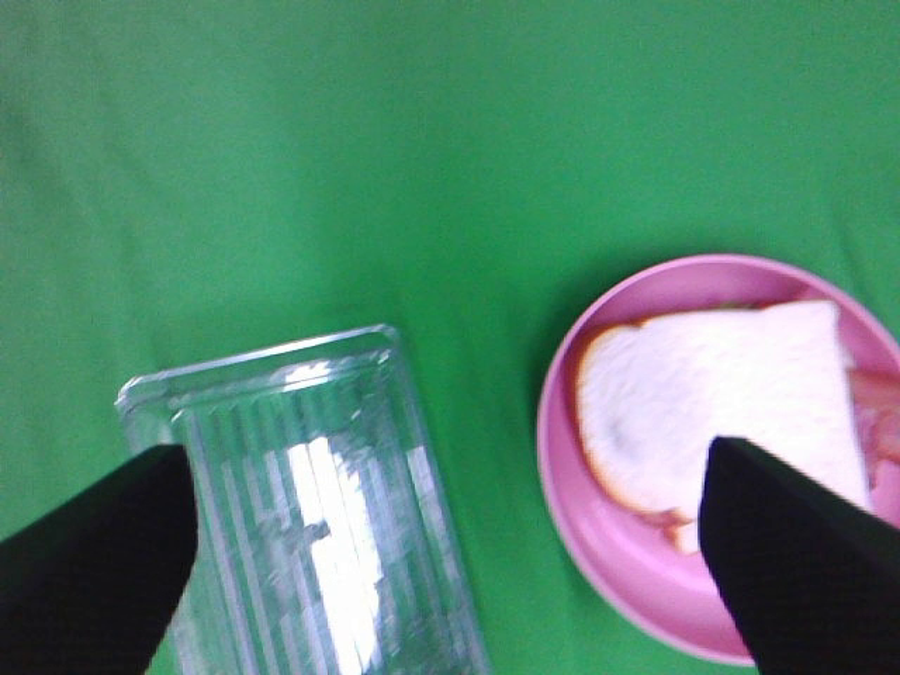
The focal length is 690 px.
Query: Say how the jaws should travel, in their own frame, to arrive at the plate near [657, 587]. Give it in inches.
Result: right 4.2 / down 7.2 / forward 6.8
